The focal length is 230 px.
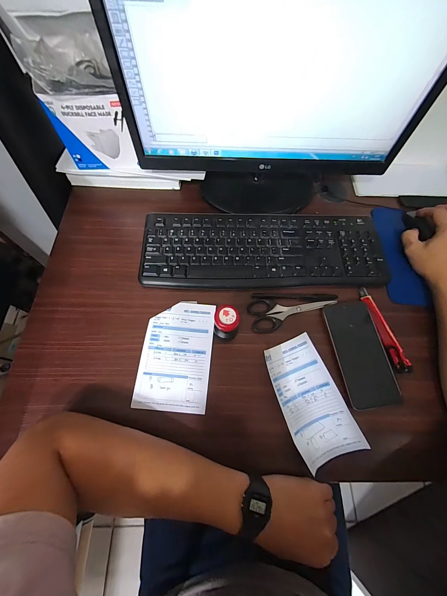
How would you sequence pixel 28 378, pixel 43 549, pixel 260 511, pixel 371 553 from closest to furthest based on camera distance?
pixel 43 549, pixel 260 511, pixel 28 378, pixel 371 553

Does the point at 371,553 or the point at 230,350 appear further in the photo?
the point at 371,553

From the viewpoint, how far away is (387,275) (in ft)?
1.343

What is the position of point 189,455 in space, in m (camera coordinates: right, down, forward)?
(-0.041, 0.191, 0.281)

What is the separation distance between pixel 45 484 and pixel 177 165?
46.6 cm

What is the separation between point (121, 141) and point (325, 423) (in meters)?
0.552

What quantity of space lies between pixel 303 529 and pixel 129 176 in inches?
23.84

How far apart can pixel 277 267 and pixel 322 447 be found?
27.6 cm

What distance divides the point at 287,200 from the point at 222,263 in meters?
0.237

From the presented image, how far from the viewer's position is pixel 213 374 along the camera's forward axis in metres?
0.350

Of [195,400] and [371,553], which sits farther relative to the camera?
[371,553]

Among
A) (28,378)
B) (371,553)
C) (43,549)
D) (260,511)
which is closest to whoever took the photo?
(43,549)

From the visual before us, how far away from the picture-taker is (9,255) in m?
1.012

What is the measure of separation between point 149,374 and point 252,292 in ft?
0.687

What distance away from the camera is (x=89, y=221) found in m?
0.468

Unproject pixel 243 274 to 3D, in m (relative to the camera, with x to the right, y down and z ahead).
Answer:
(0.035, -0.041, 0.404)

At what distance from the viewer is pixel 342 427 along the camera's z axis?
0.320m

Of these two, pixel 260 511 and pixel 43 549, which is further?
pixel 260 511

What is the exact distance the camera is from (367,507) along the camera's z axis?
89.7 cm

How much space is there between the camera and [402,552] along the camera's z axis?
0.734 meters

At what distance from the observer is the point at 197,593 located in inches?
13.90

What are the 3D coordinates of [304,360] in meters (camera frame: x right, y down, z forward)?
(0.123, 0.095, 0.354)

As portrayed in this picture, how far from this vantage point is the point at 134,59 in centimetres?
28.6
